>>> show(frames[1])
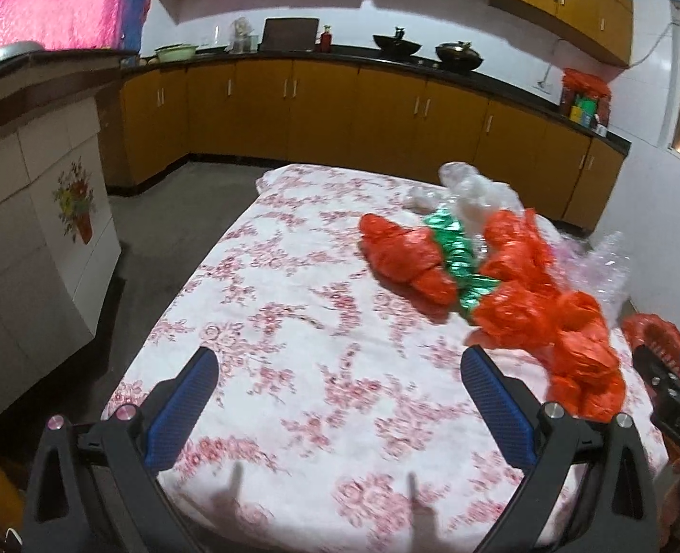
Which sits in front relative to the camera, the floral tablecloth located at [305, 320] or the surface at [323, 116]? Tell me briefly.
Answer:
The floral tablecloth located at [305, 320].
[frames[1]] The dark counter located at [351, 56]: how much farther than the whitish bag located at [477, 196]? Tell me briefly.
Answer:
Estimated 0.992 m.
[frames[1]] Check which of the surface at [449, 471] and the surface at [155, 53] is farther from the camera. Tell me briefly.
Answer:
The surface at [155, 53] lies farther out.
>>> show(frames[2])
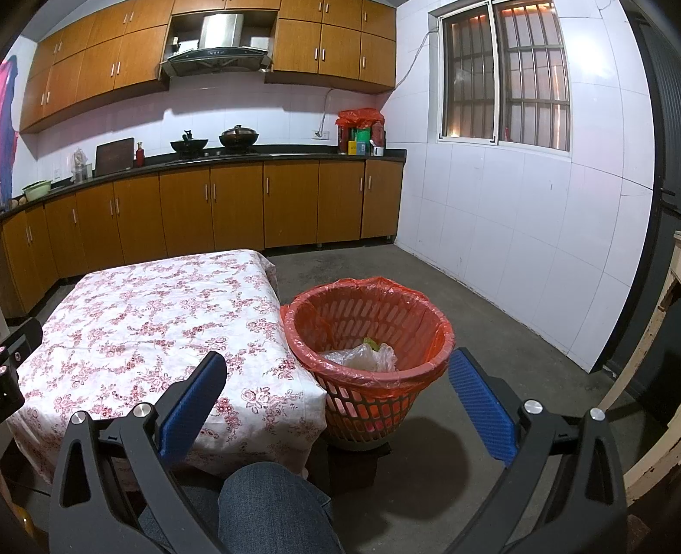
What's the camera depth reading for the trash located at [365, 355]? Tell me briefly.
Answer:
Looks like 0.403 m.
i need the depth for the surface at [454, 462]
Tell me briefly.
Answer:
Approximately 0.593 m.
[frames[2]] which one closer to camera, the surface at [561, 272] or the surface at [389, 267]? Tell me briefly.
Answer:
It's the surface at [561, 272].
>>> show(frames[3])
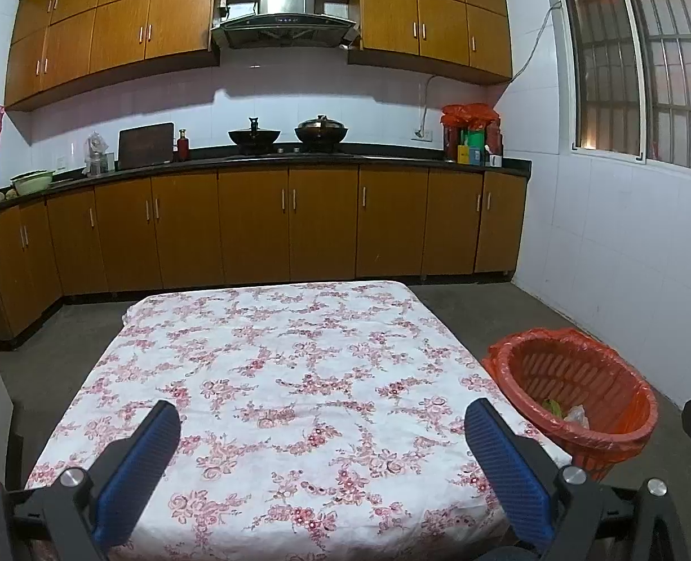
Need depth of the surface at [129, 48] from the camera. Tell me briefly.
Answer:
Approximately 1.449 m.
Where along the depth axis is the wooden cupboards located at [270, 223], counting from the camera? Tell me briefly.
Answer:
1.840 m or so.
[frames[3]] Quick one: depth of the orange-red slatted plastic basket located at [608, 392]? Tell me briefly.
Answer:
It's about 0.456 m away.
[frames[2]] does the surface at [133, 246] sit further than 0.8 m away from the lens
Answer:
Yes.
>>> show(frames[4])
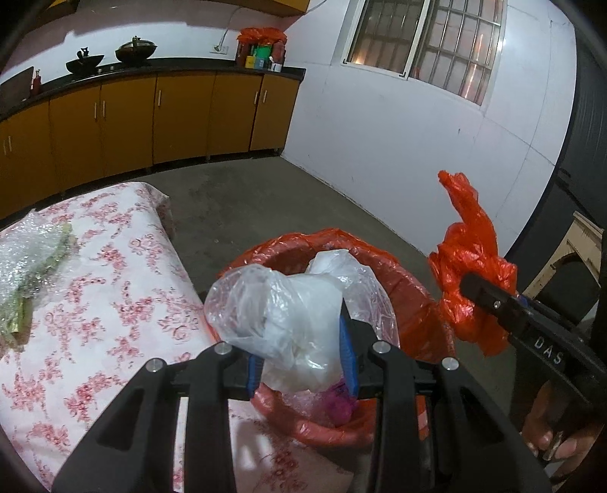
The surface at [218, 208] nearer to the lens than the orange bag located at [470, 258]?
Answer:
No.
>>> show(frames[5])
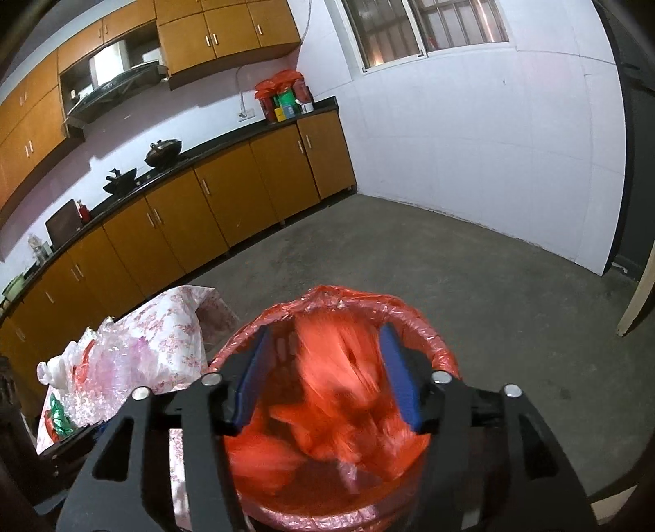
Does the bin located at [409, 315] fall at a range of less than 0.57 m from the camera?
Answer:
Yes.
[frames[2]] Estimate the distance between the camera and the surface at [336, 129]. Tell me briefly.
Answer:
Roughly 2.301 m.
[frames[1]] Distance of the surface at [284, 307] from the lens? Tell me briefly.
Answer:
Looks like 0.264 m.
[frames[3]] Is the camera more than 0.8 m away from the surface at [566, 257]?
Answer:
Yes.
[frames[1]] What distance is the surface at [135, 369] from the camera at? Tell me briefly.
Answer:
About 0.188 m.
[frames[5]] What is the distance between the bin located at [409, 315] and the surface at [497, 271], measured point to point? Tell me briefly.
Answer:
That's roughly 0.924 m.
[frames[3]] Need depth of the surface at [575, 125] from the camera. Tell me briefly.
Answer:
About 1.624 m from the camera.
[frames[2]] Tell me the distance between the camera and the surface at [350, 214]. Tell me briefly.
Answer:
Estimated at 2.129 m.
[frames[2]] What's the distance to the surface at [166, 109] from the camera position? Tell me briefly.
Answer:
Close to 1.602 m.
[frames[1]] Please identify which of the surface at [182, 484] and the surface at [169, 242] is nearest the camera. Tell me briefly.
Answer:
Closer: the surface at [182, 484]
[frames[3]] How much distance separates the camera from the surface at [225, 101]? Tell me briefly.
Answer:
It's roughly 2.028 m from the lens.
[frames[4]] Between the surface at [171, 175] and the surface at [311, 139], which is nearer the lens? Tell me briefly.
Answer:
The closer one is the surface at [171, 175].
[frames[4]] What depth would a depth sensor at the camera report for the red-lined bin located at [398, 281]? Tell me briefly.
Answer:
Looks like 0.331 m.
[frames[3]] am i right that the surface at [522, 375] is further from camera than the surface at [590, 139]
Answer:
No.
